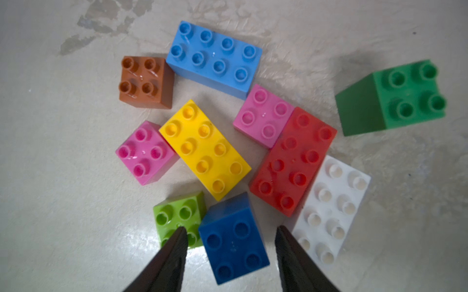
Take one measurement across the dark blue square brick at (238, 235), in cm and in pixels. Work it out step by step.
Real size ≈ 3.1 cm
Opposite edges: (204, 248), (258, 229)
Size in the image = sqrt((258 - 204)^2 + (248 - 229)^2) = 57 px
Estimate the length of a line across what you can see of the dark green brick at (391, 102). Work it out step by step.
Real size ≈ 3.1 cm
Opposite edges: (383, 69), (397, 127)
Size in the image = sqrt((397 - 383)^2 + (127 - 69)^2) = 60 px
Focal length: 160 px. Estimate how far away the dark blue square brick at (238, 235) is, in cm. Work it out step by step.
Distance from the camera = focal length * real size / size in the image = 160 * 3.1 / 57 = 8.7 cm
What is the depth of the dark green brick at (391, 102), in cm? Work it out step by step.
Distance from the camera = focal length * real size / size in the image = 160 * 3.1 / 60 = 8.3 cm
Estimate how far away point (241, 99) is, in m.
0.136
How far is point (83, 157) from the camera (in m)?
0.142
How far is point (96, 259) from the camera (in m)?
0.136
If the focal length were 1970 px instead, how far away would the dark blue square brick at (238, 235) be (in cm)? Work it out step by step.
Distance from the camera = focal length * real size / size in the image = 1970 * 3.1 / 57 = 107.1 cm
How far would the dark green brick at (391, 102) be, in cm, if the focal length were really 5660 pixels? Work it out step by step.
Distance from the camera = focal length * real size / size in the image = 5660 * 3.1 / 60 = 292.4 cm
